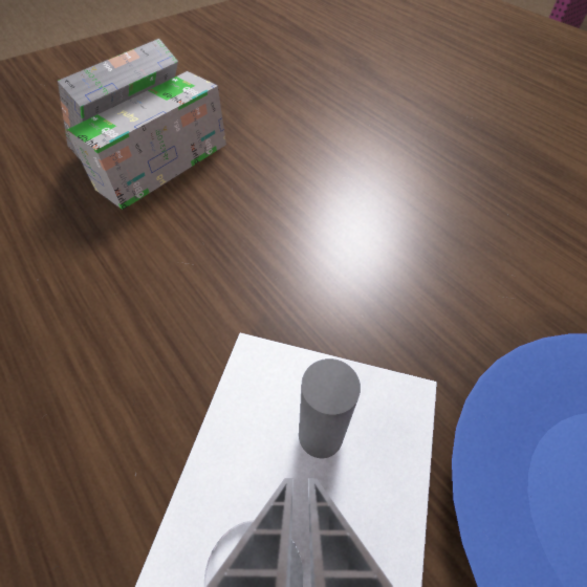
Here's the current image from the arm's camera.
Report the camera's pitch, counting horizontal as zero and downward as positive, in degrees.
54
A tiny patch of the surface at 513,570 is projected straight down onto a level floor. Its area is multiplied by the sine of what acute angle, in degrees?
69
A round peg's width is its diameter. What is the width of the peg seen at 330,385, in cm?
2.4
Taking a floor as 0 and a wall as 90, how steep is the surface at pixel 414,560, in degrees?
0
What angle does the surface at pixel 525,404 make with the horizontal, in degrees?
21
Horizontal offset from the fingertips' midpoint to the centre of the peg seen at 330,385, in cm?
4.3
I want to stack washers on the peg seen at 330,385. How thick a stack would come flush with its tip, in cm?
6.4
